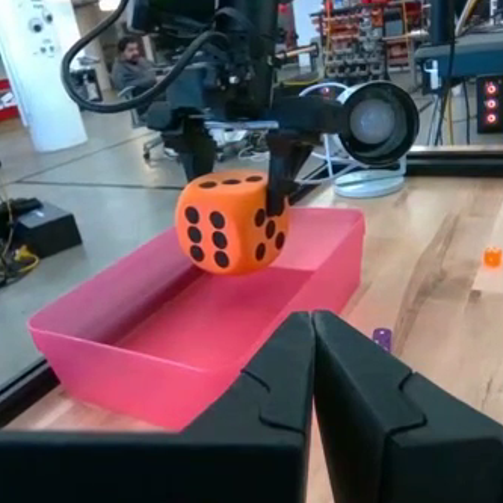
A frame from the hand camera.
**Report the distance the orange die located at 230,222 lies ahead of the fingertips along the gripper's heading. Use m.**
0.293 metres along the approach axis.

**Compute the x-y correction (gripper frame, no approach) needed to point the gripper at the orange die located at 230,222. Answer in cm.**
Shift 4.2 centimetres left and 6.8 centimetres down.

